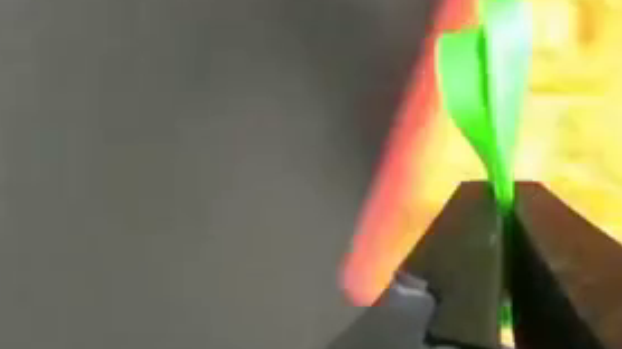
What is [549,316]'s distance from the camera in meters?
0.077

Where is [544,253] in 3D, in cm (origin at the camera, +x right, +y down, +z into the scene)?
(2.6, 0.9, 7.9)

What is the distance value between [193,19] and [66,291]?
91 mm

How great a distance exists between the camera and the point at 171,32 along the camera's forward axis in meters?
0.213

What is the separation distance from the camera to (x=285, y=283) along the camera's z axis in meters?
0.235

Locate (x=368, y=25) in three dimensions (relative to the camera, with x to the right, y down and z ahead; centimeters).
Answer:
(1.7, -4.4, 21.2)

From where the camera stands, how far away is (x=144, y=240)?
0.758 ft

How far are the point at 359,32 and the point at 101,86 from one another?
7.5 cm

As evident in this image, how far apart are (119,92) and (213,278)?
6.3 centimetres

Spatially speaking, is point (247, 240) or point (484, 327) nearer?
point (484, 327)

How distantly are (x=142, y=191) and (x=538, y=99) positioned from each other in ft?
0.397

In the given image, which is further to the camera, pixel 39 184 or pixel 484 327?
pixel 39 184

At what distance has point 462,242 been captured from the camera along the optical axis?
0.271 ft

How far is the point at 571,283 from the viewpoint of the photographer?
0.072 m

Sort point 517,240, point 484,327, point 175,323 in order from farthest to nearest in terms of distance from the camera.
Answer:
point 175,323, point 517,240, point 484,327

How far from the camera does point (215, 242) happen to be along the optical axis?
23.1cm

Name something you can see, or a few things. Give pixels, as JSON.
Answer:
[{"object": "green rubber band", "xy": [486, 97]}]

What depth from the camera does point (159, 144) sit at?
0.223 metres
